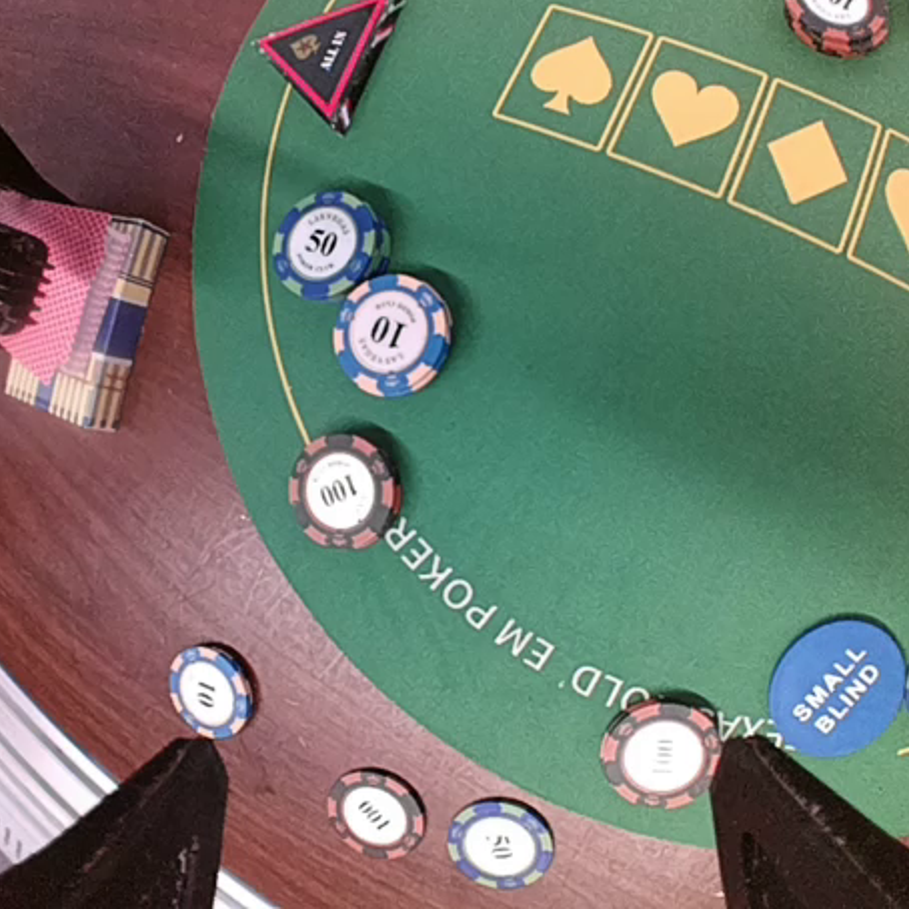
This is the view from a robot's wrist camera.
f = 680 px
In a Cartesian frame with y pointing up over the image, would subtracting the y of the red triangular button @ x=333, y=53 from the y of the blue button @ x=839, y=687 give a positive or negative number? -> Negative.
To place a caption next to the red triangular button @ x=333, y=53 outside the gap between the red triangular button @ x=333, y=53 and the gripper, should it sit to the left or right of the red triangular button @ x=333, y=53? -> Left.
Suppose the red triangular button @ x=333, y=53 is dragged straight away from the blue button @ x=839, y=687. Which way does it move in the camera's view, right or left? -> Left.
